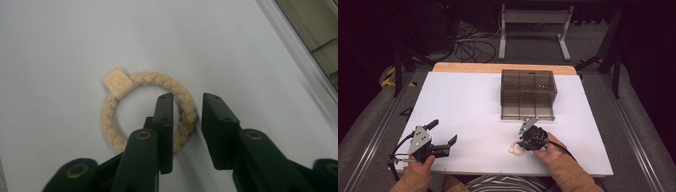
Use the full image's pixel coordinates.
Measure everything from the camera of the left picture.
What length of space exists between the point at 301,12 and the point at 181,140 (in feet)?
0.407

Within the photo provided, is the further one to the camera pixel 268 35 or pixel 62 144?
pixel 268 35

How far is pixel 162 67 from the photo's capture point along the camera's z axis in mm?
121

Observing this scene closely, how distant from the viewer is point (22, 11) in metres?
0.127

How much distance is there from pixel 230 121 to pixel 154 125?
0.031m

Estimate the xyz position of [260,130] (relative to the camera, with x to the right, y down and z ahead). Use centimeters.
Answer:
(6.0, 2.2, 11.4)

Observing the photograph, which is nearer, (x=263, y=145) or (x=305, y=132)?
(x=263, y=145)

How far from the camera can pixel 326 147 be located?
4.47 inches

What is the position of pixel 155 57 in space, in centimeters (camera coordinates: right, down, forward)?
(-1.0, -2.7, 12.3)

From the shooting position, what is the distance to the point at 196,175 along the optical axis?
105mm

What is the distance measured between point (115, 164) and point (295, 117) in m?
0.119

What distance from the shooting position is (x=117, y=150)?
0.344 ft

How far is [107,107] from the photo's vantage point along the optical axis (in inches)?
4.30

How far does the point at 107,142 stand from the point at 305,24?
15.9 cm

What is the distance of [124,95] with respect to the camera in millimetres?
112

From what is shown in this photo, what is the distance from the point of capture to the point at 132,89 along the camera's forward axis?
0.370ft

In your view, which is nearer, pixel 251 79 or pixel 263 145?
pixel 263 145
